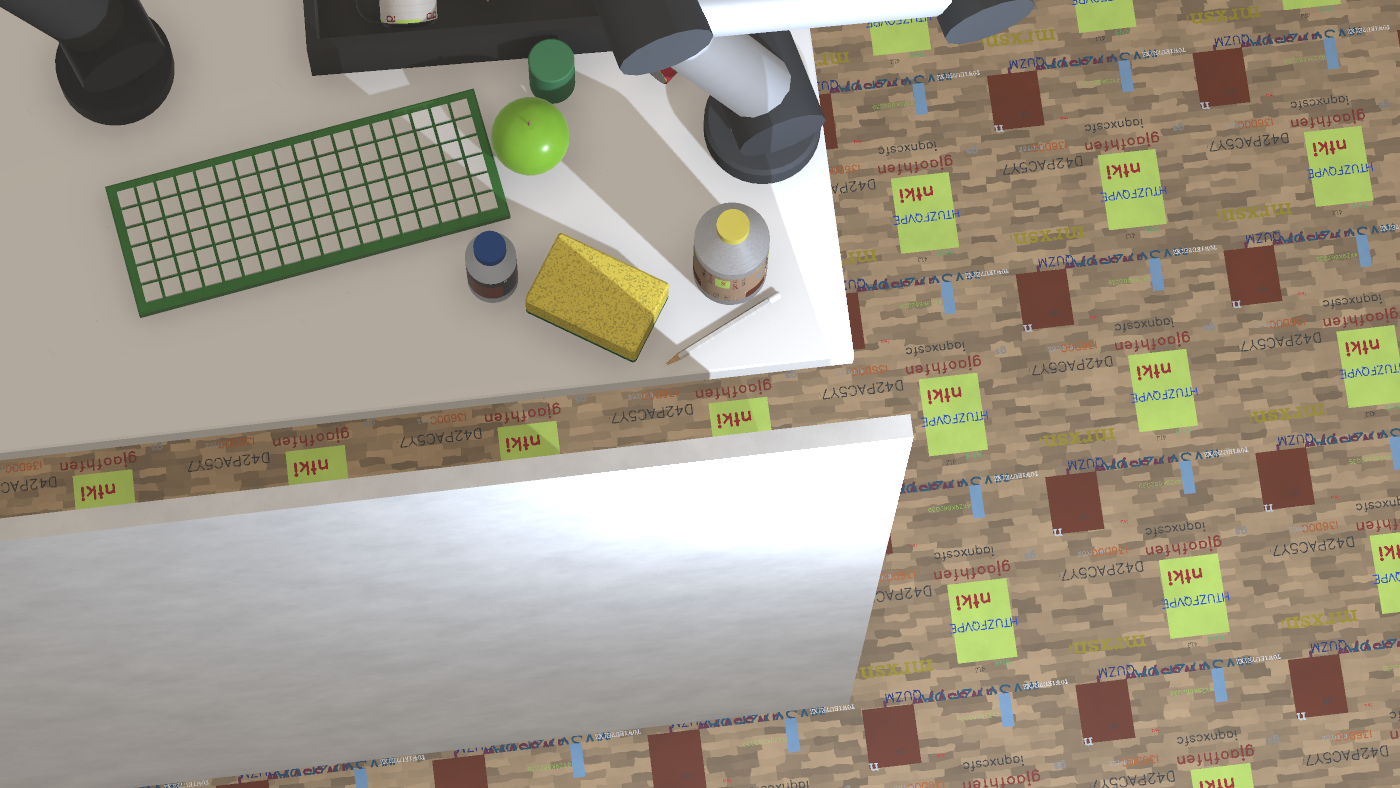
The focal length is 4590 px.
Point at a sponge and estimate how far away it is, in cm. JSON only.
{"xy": [597, 297], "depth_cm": 424.8}
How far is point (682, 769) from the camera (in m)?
5.000
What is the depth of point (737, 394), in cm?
510.9
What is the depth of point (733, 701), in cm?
492.6
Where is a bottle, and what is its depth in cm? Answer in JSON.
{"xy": [491, 267], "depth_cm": 420.2}
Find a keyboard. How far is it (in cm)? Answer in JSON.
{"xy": [307, 203], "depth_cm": 429.4}
